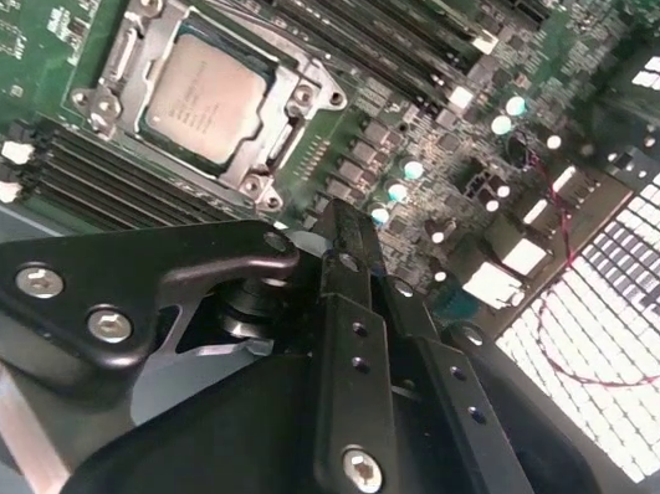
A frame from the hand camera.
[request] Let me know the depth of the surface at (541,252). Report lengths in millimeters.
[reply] I'd say 222 mm.
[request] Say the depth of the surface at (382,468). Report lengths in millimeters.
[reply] 64 mm, roughly.
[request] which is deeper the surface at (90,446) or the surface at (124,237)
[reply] It's the surface at (124,237).
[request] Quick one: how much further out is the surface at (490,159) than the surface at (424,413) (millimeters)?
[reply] I'd say 143 mm.
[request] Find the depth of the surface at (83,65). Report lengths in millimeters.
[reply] Around 205 mm.
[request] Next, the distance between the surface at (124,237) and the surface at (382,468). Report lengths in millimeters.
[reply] Best guess: 58 mm.
